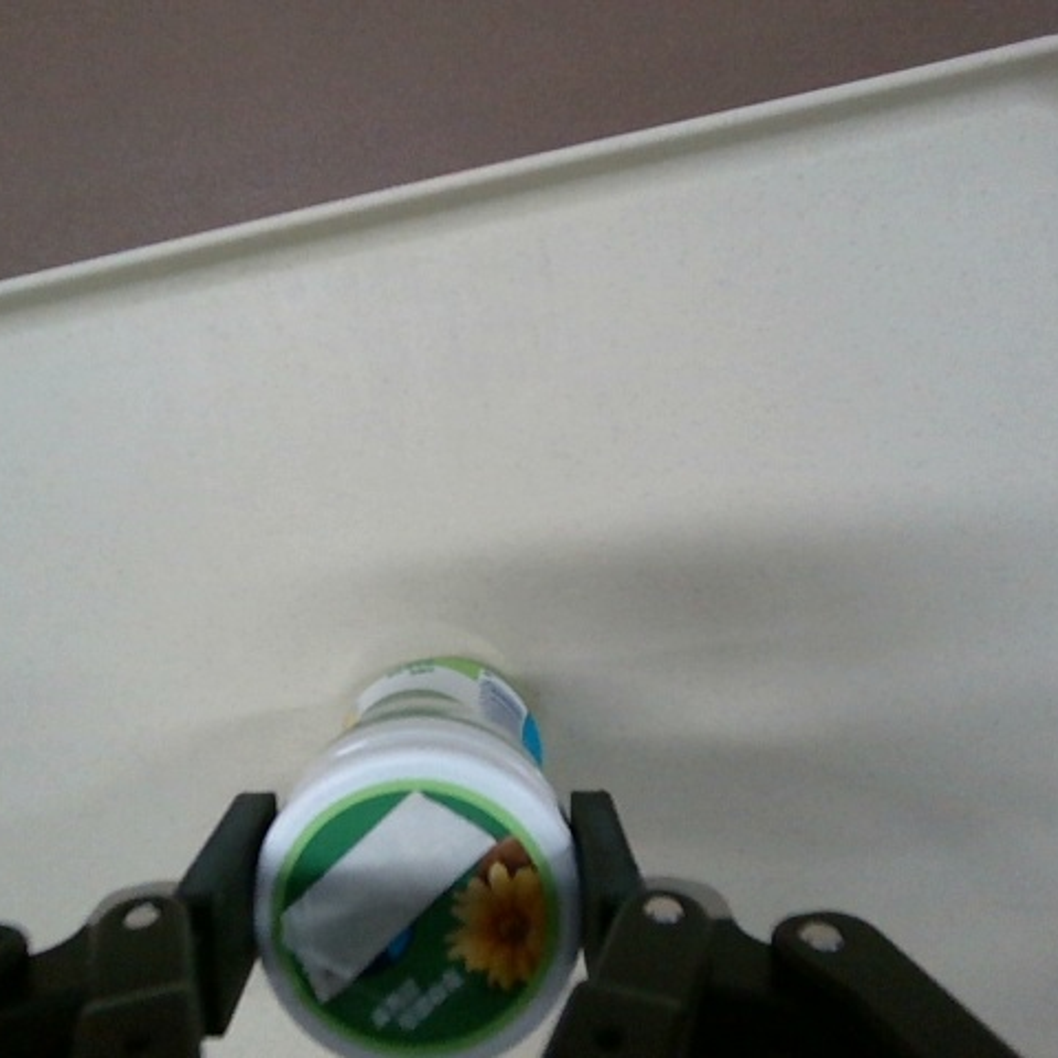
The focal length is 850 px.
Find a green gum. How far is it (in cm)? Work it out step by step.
Pixel: (417, 884)
Opposite edges: (258, 857), (574, 857)
Apparent span = 574 - 258 = 316 px
Physical span ~ 4.8 cm
Depth = focal length * physical span / apparent span = 850 * 4.8 / 316 = 12.9 cm
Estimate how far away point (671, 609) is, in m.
0.212
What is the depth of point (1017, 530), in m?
0.206
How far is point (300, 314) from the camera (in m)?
0.209
